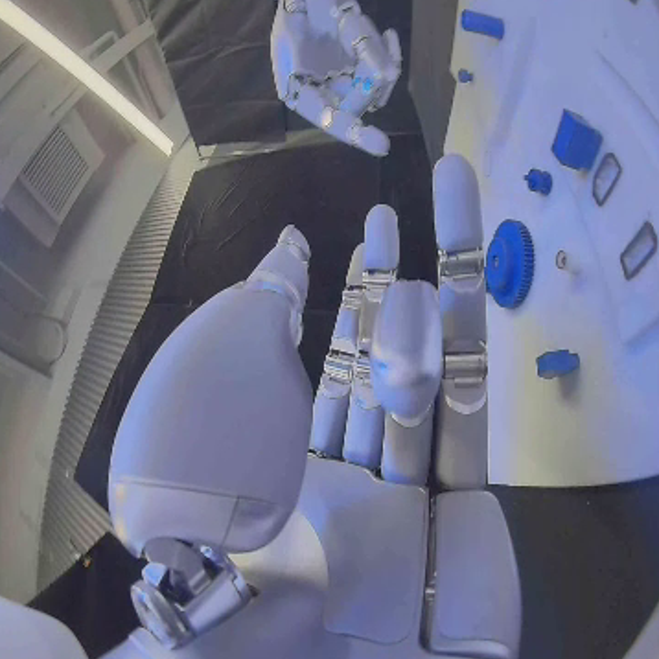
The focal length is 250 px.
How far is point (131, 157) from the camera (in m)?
1.857
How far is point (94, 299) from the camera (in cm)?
140.7
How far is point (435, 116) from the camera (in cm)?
37.5
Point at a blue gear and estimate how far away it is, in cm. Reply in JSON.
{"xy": [512, 251], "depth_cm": 15.3}
